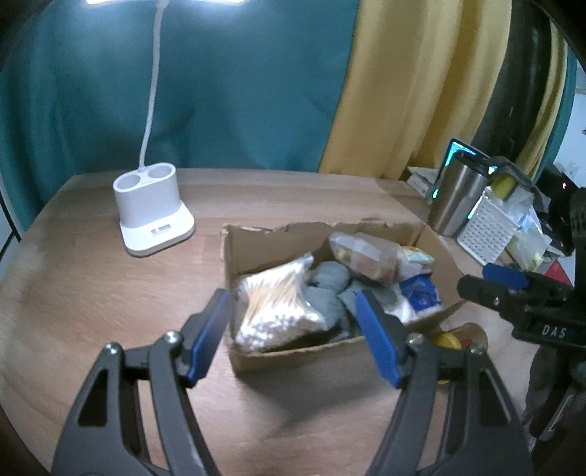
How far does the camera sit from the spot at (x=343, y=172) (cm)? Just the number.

49.0

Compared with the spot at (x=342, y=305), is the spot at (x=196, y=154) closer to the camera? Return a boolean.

False

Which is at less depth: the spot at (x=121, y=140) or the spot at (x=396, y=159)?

spot at (x=121, y=140)

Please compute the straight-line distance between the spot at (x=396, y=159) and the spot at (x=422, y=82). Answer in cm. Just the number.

21.1

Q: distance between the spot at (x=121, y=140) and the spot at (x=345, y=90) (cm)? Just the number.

44.1

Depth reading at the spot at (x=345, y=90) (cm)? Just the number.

34.3

